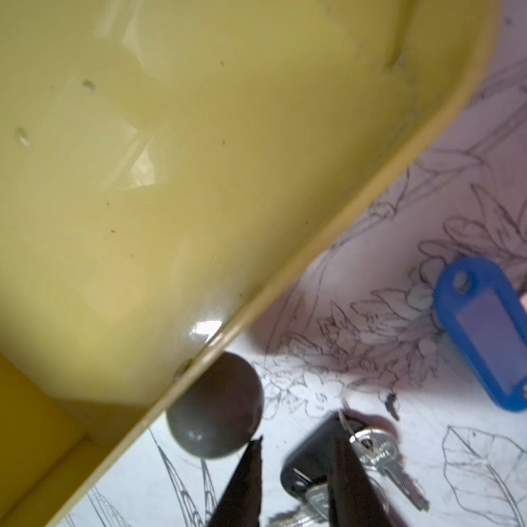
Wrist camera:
How much should the hand move in the plane normal to the approach direction to point right at the yellow drawer located at (x=97, y=195)?
left 2.8in / up 2.4in
How far forward along the tool axis does the yellow drawer located at (x=97, y=195) sit relative to the gripper's fingertips?
2.0in
